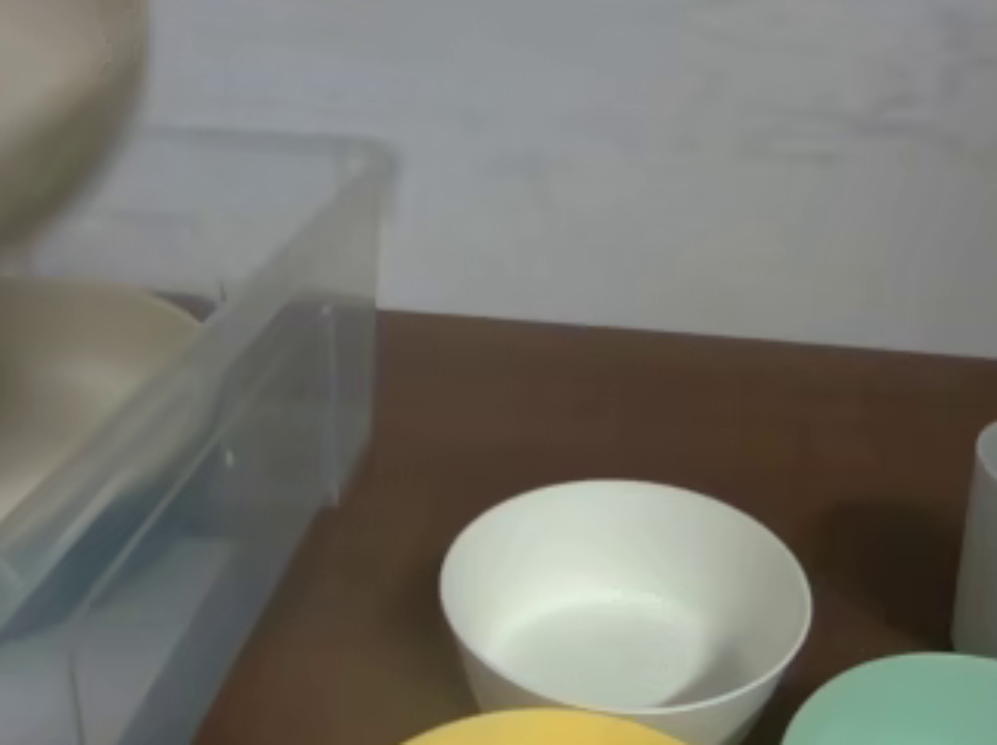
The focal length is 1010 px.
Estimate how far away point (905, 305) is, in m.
0.60
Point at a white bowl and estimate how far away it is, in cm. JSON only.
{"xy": [625, 594], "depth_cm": 38.0}
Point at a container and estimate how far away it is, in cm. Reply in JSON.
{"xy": [66, 650], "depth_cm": 21.4}
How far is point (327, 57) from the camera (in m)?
0.56
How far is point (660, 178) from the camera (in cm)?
57.7
